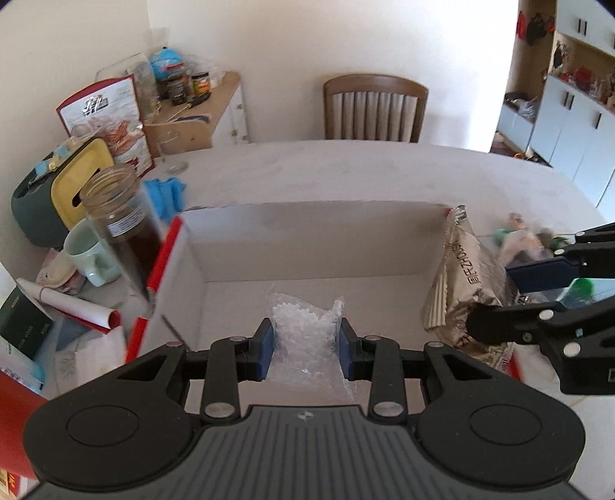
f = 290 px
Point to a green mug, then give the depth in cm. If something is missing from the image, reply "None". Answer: [88, 254], 28 centimeters
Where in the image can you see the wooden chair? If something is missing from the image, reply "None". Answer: [375, 108]
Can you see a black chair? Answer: no
